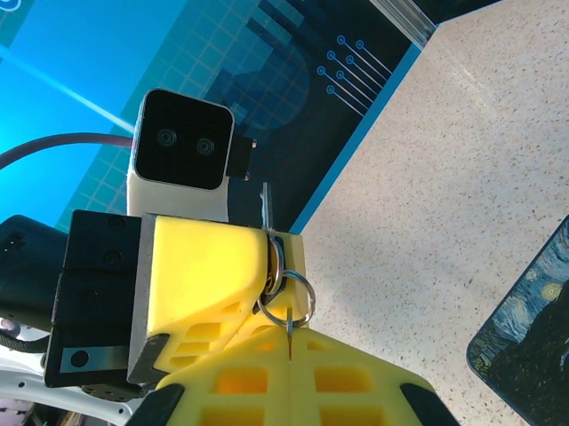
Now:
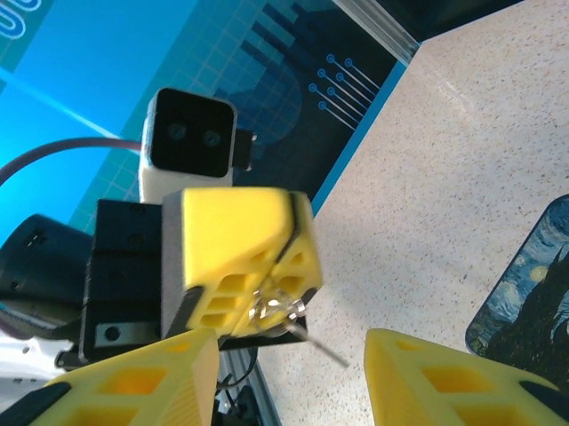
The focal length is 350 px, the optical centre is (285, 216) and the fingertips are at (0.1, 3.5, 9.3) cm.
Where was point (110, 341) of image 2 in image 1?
[77, 366]
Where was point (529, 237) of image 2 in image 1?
[543, 250]
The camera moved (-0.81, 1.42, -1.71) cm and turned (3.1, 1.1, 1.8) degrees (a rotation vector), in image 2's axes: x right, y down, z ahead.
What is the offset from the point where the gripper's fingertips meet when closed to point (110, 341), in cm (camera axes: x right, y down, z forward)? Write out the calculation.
In image 1: (77, 366)
Lens distortion: small
With the camera's turn undone = (77, 366) rotated by (-3.1, -1.1, -1.8) degrees = (68, 398)
Shift in y = 398 - 341 = 57 px
Pixels from centre = 398 - 216 = 182 px
Depth = (focal length · move down - pixels from centre · move ahead) / shift = (350 · 1.42 - 182 · (-1.71)) / 57 = (497 - (-311.22)) / 57 = 808.22 / 57 = 14.2 cm
Right of the camera = (x - centre x) · depth / focal length = (110 - 285) · 14.2 / 350 = -7.1 cm
Down from the camera = (y - centre y) · depth / focal length = (341 - 216) · 14.2 / 350 = 5.1 cm
Offset = (right, down, depth) - fingertips = (-7.1, 5.1, 14.2) - (0.1, 3.5, 9.3) = (-7.2, 1.6, 4.9) cm
Between the fingers? no
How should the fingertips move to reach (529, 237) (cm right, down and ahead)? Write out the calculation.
In image 1: (543, 250)
Lens distortion: small
With the camera's turn undone = (543, 250) rotated by (-3.1, -1.1, -1.8) degrees = (536, 261)
Shift in y = 261 - 237 = 24 px
Pixels from centre = 261 - 216 = 45 px
Depth = (focal length · move down - pixels from centre · move ahead) / shift = (350 · 1.42 - 45 · (-1.71)) / 24 = (497 - (-76.95)) / 24 = 573.95 / 24 = 23.9 cm
Right of the camera ≈ 16.9 cm
Down from the camera ≈ 1.4 cm
Offset = (right, down, depth) - fingertips = (16.9, 1.4, 23.9) - (0.1, 3.5, 9.3) = (16.8, -2.1, 14.6) cm
Between the fingers? no
